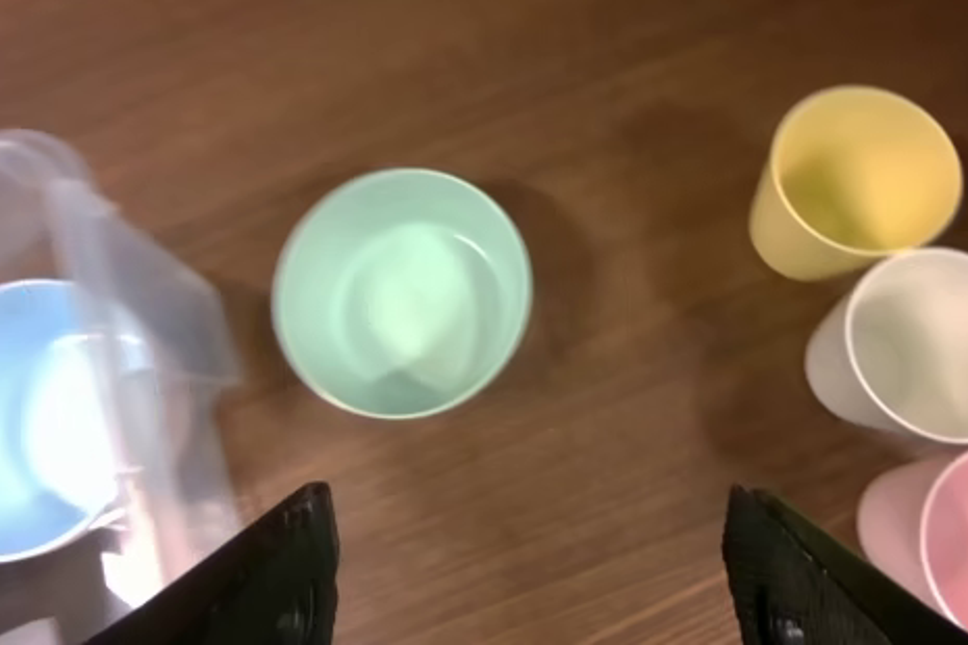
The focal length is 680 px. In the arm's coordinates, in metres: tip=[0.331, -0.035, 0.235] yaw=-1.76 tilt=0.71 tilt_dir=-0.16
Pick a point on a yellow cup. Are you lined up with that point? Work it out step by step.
Yellow cup: at (856, 200)
Spot straight below the gripper: (559, 477)
Gap right in the image ≈ 0.154 m
Gap up in the image ≈ 0.139 m
Image right, in the arm's axes = (cos(yaw), sin(yaw)) = (cos(-1.76), sin(-1.76)) = (-0.188, -0.982)
Image up, in the arm's axes = (-sin(yaw), cos(yaw)) = (0.982, -0.188)
Move = gap right * image right + gap up * image up = 0.154 * (-0.188, -0.982) + 0.139 * (0.982, -0.188) = (0.108, -0.177) m
Target = tip + move = (0.331, -0.035) + (0.108, -0.177) = (0.439, -0.212) m
Length of the move = sqrt(0.108^2 + (-0.177)^2) = 0.207 m
Lined up (within 0.02 m)? 0.207 >= 0.02, so no
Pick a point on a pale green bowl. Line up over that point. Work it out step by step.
Pale green bowl: at (402, 271)
Spot straight below the gripper: (559, 477)
Gap right in the image ≈ -0.085 m
Gap up in the image ≈ 0.106 m
Image right, in the arm's axes = (cos(yaw), sin(yaw)) = (cos(-1.76), sin(-1.76)) = (-0.188, -0.982)
Image up, in the arm's axes = (-sin(yaw), cos(yaw)) = (0.982, -0.188)
Move = gap right * image right + gap up * image up = -0.085 * (-0.188, -0.982) + 0.106 * (0.982, -0.188) = (0.120, 0.064) m
Target = tip + move = (0.331, -0.035) + (0.120, 0.064) = (0.451, 0.029) m
Length of the move = sqrt(0.120^2 + 0.064^2) = 0.136 m
Lined up before the move (within 0.02 m)? 0.136 >= 0.02, so no
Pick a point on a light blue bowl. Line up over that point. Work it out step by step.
Light blue bowl: at (1, 467)
Spot straight below the gripper: (559, 477)
Gap right in the image ≈ -0.265 m
Gap up in the image ≈ 0.001 m
Image right, in the arm's axes = (cos(yaw), sin(yaw)) = (cos(-1.76), sin(-1.76)) = (-0.188, -0.982)
Image up, in the arm's axes = (-sin(yaw), cos(yaw)) = (0.982, -0.188)
Move = gap right * image right + gap up * image up = -0.265 * (-0.188, -0.982) + 0.001 * (0.982, -0.188) = (0.051, 0.260) m
Target = tip + move = (0.331, -0.035) + (0.051, 0.260) = (0.382, 0.225) m
Length of the move = sqrt(0.051^2 + 0.260^2) = 0.265 m
Lined up before the move (within 0.02 m)? 0.265 >= 0.02, so no
